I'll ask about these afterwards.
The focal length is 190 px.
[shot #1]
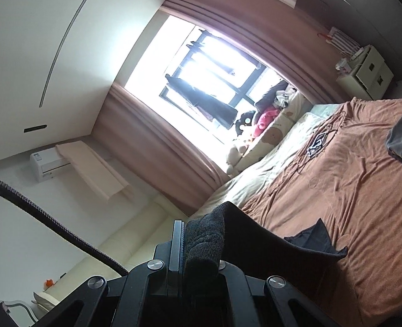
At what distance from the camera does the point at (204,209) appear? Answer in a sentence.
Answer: I'd say 186.6 centimetres.
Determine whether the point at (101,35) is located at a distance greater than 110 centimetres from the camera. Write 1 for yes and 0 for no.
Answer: 1
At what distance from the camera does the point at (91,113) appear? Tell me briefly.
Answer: 229.3 centimetres or so.
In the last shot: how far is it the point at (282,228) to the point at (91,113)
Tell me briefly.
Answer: About 261.2 centimetres apart.
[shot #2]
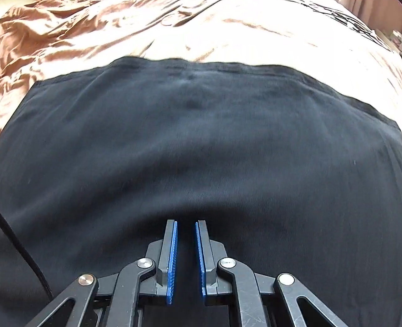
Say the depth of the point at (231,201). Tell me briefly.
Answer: Roughly 11.4 centimetres from the viewpoint.
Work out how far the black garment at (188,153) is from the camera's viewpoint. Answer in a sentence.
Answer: The black garment at (188,153) sits about 13.0 centimetres away.
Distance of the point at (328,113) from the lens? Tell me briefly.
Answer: 15.2 centimetres or so.
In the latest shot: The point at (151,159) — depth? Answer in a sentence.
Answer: The depth is 12.7 centimetres.
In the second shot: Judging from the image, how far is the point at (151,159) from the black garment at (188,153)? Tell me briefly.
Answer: About 2.4 centimetres, straight-line.
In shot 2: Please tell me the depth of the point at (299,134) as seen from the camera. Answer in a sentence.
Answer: I'd say 13.9 centimetres.
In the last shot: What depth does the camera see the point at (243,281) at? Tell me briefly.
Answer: Looks like 6.4 centimetres.
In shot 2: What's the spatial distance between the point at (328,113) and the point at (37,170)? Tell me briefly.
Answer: 26.5 centimetres or so.
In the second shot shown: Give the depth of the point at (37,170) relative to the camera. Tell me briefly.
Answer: Roughly 13.1 centimetres from the viewpoint.
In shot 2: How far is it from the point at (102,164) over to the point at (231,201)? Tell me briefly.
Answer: roughly 9.0 centimetres
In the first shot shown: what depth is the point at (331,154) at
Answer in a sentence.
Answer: The depth is 58.2 centimetres.
